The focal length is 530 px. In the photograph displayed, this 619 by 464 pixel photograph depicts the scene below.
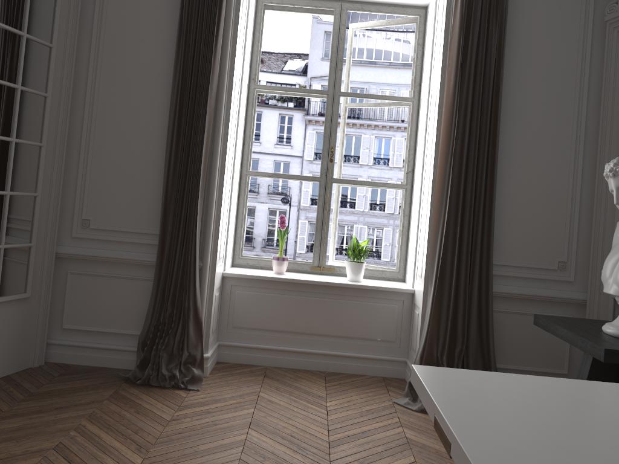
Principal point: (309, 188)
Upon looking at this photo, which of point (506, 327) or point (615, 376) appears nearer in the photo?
point (615, 376)

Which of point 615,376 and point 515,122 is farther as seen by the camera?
point 515,122

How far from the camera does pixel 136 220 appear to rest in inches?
150

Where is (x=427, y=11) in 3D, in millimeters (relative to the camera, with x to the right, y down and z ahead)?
(996, -1496, 4502)

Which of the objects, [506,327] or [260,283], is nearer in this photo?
[506,327]

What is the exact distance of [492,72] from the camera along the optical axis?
370 cm

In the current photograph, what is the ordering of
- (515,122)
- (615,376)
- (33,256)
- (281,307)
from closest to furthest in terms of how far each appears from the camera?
1. (615,376)
2. (33,256)
3. (515,122)
4. (281,307)

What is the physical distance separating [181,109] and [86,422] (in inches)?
80.6

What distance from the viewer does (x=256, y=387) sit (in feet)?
11.9

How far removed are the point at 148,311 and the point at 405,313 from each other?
1.91 metres

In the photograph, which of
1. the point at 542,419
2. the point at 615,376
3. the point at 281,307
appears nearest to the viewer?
the point at 542,419

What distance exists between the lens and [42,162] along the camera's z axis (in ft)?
11.7

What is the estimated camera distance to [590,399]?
5.32 ft

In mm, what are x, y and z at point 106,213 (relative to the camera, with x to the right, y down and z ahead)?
(-1455, 178, 3822)

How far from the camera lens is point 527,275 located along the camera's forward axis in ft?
12.4

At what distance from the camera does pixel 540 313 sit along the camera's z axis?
3755 mm

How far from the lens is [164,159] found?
3.83 meters

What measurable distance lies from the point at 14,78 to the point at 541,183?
357 centimetres

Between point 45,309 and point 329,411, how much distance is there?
6.74 ft

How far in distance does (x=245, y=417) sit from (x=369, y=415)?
767mm

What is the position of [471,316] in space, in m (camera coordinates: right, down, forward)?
(1.09, 0.86, 3.59)

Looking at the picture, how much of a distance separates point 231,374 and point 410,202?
1966 mm

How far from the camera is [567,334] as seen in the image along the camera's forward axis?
105 inches
